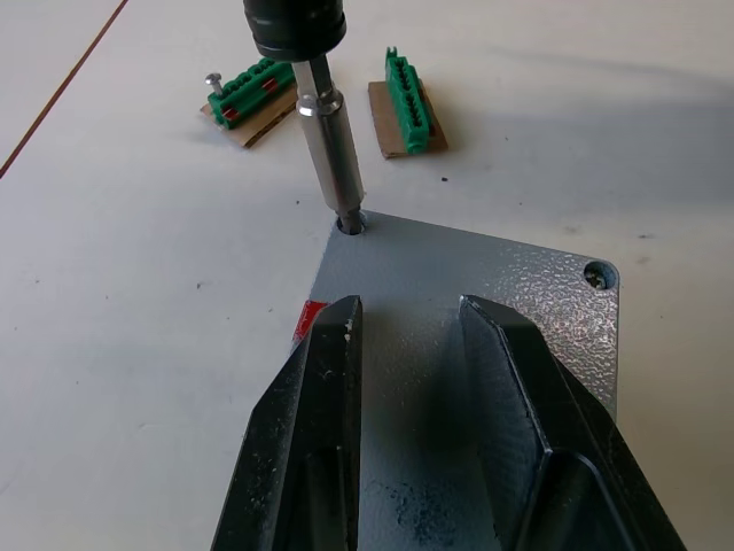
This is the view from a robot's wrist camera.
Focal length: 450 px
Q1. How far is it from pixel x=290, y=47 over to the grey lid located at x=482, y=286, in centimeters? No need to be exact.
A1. 7 cm.

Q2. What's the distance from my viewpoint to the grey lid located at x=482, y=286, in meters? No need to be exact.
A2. 0.11 m.

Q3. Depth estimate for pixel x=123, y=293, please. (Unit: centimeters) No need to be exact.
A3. 16 cm.

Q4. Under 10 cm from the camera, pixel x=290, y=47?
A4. Yep.

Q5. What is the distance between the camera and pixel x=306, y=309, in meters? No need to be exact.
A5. 0.11 m.

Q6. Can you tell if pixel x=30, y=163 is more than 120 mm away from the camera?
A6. Yep.

